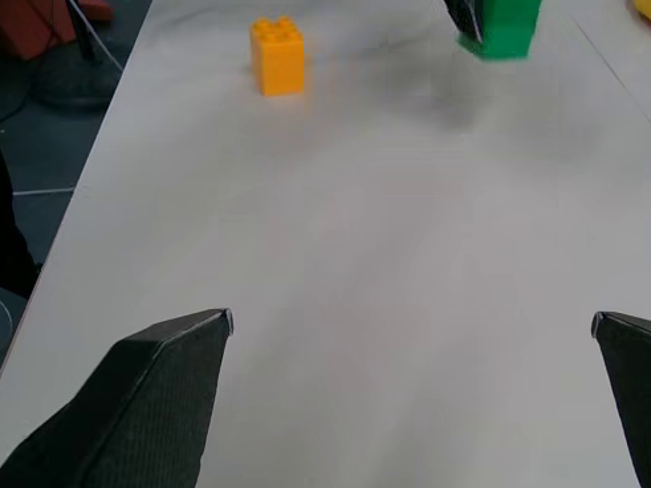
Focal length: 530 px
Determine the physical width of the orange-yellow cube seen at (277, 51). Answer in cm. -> 3.5 centimetres
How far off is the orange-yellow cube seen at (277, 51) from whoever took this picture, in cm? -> 34.1 centimetres
